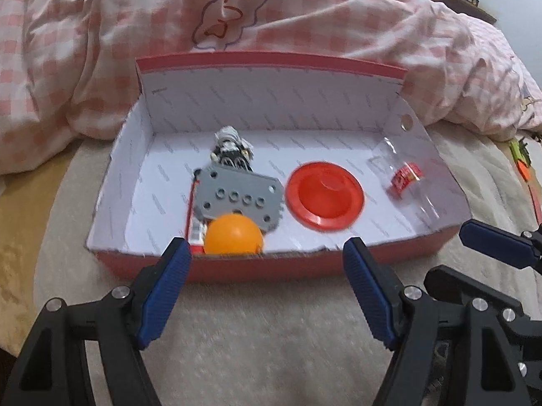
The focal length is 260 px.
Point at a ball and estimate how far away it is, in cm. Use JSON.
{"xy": [234, 233], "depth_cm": 15.2}
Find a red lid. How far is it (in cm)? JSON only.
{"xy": [324, 195], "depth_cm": 20.4}
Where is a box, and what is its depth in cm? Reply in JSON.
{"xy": [272, 264], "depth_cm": 13.9}
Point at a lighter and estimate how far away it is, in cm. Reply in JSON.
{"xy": [197, 227], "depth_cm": 17.8}
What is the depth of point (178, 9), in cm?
20.1
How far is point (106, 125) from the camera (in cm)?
23.2
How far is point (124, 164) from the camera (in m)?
0.19
